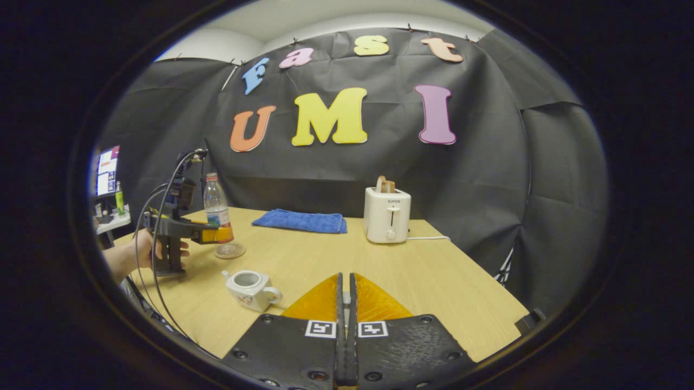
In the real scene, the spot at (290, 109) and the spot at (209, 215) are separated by 72.4 centimeters, point to point.
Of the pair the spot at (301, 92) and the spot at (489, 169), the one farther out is the spot at (301, 92).
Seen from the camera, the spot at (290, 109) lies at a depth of 73.9 centimeters.
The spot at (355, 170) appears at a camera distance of 69.4 centimeters.
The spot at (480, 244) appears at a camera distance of 56.8 centimeters.
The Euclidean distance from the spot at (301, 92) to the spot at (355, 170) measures 58.0 centimeters.
